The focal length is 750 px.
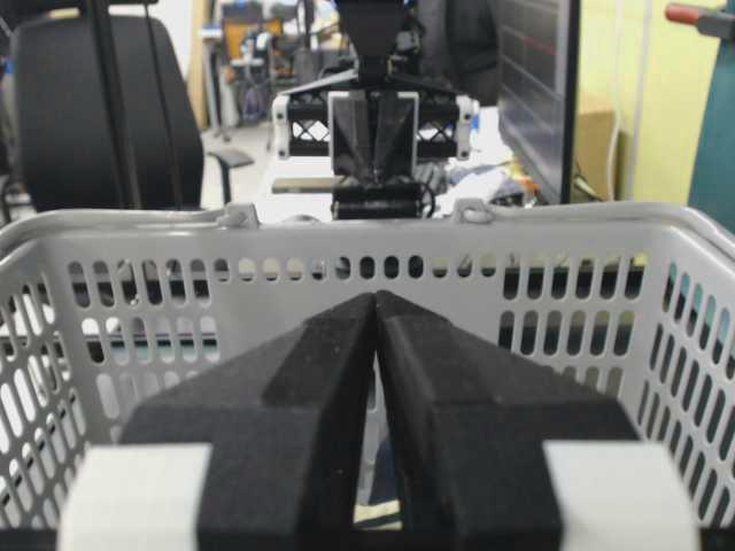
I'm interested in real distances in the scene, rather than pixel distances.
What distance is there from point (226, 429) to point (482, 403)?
0.029 meters

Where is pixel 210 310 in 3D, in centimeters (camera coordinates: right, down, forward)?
(-9.6, 1.5, 47.3)

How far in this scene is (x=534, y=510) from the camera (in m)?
0.074

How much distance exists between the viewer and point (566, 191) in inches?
41.09

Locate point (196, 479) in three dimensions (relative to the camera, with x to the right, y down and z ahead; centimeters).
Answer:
(-1.8, 2.0, 7.9)

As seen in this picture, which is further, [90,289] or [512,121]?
[512,121]

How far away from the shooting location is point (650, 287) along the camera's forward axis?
46.2cm

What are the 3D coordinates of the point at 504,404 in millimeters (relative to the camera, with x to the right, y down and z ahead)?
(16, 14, 86)

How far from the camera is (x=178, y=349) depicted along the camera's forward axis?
1.590 feet

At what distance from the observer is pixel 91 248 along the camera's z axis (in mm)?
442

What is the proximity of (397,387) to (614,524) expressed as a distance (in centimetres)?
5.1

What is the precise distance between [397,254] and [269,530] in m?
0.381

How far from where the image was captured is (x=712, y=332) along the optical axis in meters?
0.402

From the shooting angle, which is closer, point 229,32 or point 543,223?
point 543,223

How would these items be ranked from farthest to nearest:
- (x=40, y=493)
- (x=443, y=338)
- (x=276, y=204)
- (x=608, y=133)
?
(x=608, y=133) > (x=276, y=204) > (x=40, y=493) > (x=443, y=338)

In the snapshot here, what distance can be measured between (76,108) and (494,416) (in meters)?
1.588

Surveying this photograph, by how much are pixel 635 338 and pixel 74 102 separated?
1.337 m

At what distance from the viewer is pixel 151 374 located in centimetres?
50.4

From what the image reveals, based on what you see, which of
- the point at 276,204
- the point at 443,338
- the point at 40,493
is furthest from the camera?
the point at 276,204

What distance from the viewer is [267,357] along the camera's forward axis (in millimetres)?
107

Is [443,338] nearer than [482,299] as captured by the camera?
Yes

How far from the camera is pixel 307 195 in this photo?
1.253 metres
